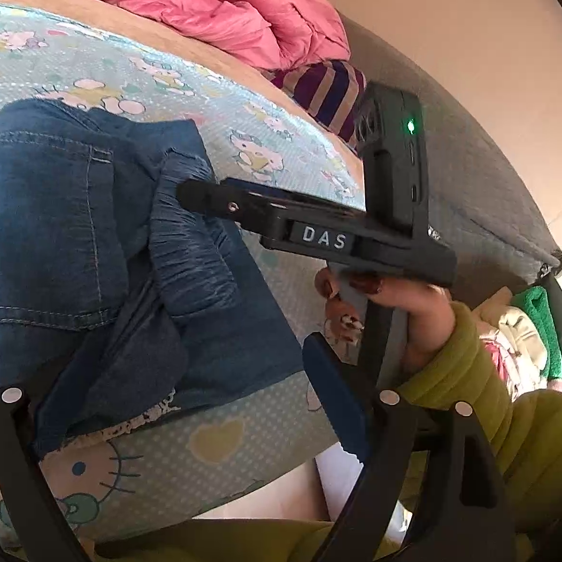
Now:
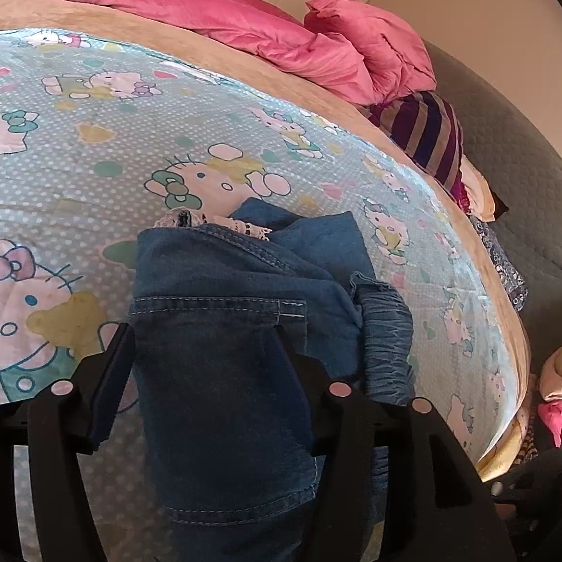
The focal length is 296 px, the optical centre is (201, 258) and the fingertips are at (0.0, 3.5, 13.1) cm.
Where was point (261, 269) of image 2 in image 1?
[81, 128]
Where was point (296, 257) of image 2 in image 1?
[118, 131]
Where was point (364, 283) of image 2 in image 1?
[171, 155]
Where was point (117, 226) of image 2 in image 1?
out of view
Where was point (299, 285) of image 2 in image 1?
[110, 141]
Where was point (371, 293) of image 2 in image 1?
[176, 160]
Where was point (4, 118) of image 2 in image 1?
out of view
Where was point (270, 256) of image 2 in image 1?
[92, 123]
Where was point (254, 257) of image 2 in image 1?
[78, 123]
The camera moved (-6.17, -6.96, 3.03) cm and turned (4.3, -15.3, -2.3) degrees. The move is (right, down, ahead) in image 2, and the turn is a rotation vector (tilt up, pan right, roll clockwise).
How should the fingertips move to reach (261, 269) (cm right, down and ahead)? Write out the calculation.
Match in image 1: (81, 128)
Lens distortion: too large to triangulate
Depth by eye ≈ 14.6 cm
Right of the camera = (x - centre x) × depth / focal length = (261 - 201) × 14.6 / 296 = 3.0 cm
Down from the camera = (y - centre y) × depth / focal length = (269 - 258) × 14.6 / 296 = 0.5 cm
From the fingertips = (right, down, depth) - fingertips = (3.0, 0.5, 14.6) - (0.0, 3.5, 13.1) = (3.0, -3.0, 1.5) cm
Would closing now pinch that exact spot? no
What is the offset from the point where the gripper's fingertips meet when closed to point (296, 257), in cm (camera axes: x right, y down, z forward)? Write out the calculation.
Match in image 1: (118, 131)
Lens distortion: too large to triangulate
Depth by eye ≈ 16.1 cm
Right of the camera ≈ 5.4 cm
Down from the camera ≈ -0.1 cm
From the fingertips = (right, down, depth) - fingertips = (5.4, -0.1, 16.1) - (0.0, 3.5, 13.1) = (5.4, -3.6, 3.0) cm
Would closing now pinch that exact spot? no
